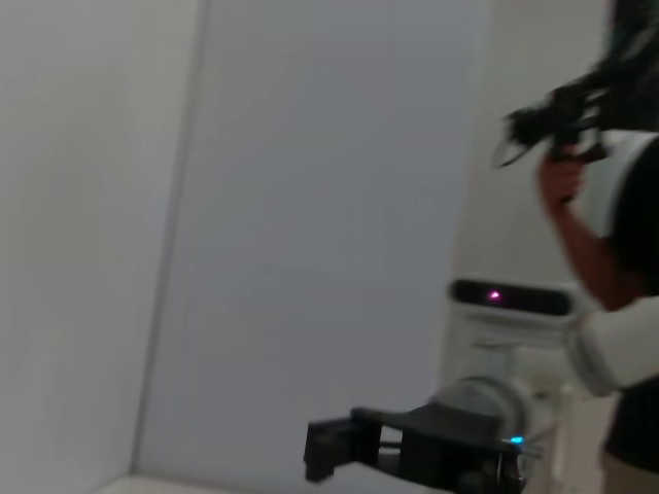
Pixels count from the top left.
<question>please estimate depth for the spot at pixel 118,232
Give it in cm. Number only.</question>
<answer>71.3</answer>
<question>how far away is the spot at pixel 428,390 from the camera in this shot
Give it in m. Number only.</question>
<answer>0.767</answer>
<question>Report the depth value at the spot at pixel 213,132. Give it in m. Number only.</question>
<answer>0.833</answer>
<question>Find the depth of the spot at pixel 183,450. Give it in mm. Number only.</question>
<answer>813</answer>
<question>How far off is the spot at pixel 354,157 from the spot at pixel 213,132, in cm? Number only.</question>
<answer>19.2</answer>
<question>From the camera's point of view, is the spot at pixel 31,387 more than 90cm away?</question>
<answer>No.</answer>
